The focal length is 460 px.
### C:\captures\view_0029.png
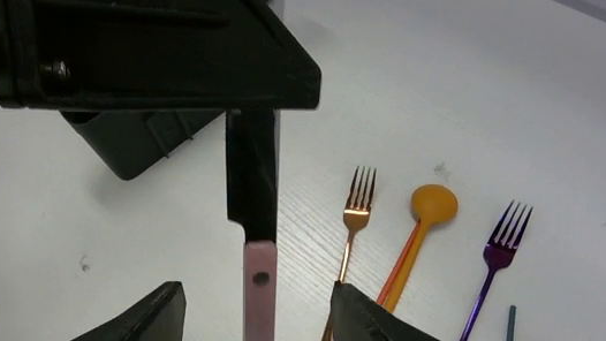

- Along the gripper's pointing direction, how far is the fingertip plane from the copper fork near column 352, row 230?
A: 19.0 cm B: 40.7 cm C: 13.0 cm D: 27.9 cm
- A
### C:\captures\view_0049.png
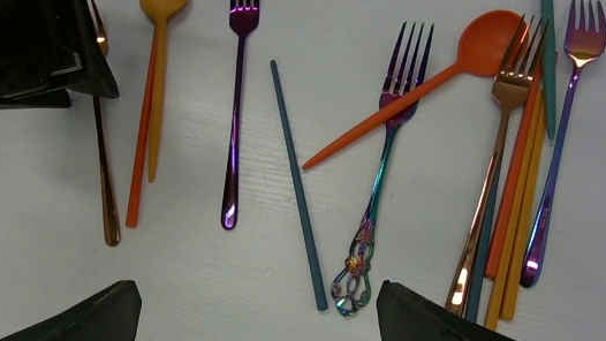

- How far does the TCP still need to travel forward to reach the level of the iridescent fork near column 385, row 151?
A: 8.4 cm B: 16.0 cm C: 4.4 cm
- B
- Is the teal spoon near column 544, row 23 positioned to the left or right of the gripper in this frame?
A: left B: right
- B
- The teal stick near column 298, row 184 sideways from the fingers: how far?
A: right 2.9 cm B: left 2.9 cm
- A
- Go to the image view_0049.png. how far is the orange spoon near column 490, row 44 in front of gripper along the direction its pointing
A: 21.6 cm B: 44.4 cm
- A
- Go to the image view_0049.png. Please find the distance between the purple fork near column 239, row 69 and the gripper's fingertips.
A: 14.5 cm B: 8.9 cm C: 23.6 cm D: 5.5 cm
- C
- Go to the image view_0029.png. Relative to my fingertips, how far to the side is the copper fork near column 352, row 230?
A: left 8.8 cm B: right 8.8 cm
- B
